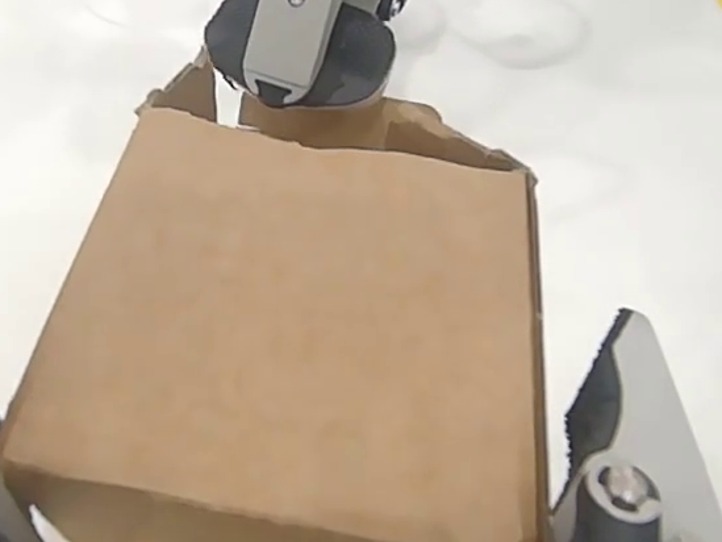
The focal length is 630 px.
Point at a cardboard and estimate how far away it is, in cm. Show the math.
Location: (279, 390)
Opposite edges: (59, 297), (542, 393)
Span in pixels = √((542 − 59)² + (393 − 297)²) = 492 px
Actual span ≈ 8.0 cm
Distance = focal length × actual span / span in pixels = 630 × 8.0 / 492 = 10.2 cm
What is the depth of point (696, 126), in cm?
26.4
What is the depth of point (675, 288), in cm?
21.4
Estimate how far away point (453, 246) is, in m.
0.115
